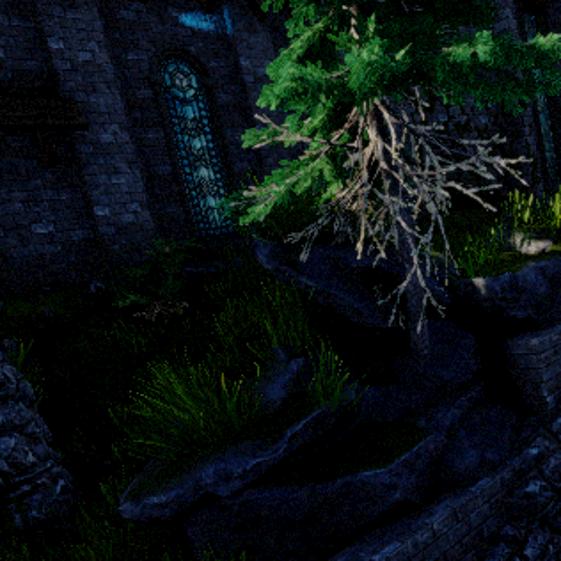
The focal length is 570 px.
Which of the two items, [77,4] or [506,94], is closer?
[506,94]

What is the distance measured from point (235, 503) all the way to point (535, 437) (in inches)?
146

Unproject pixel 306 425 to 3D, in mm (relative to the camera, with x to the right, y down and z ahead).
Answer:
(271, 1386, 5346)

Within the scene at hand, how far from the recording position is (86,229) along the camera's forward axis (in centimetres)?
1162

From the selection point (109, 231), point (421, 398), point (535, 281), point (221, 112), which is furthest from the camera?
point (221, 112)

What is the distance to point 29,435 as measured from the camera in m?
7.47

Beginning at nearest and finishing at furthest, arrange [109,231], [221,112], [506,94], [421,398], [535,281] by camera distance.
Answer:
[506,94]
[421,398]
[535,281]
[109,231]
[221,112]

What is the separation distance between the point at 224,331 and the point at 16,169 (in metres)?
5.08

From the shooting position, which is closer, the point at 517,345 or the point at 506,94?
the point at 506,94

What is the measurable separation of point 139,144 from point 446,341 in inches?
312

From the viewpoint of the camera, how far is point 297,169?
22.3ft

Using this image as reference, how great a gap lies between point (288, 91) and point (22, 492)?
18.1 ft

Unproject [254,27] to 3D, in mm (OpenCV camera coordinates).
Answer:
(-405, -5685, 13986)

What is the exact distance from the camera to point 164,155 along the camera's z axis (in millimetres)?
12634

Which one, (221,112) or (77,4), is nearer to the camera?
(77,4)

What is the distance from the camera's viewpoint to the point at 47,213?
37.1ft

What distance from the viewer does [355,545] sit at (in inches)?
208

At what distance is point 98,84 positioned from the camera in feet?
39.1

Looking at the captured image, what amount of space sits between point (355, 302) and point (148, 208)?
627 centimetres

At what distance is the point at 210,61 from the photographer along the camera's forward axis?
44.3 ft

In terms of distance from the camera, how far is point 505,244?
31.5 ft

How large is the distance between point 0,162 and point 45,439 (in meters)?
5.41

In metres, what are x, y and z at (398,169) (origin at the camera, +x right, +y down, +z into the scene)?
(1.56, -1.40, 7.29)
